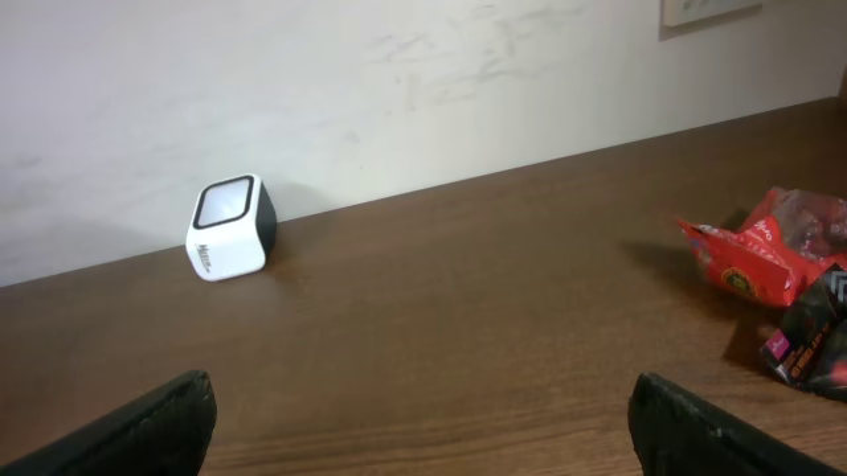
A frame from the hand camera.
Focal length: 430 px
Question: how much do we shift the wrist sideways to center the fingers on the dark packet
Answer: Right: 22.7 cm.

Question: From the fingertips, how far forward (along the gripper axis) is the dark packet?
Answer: 13.2 cm.

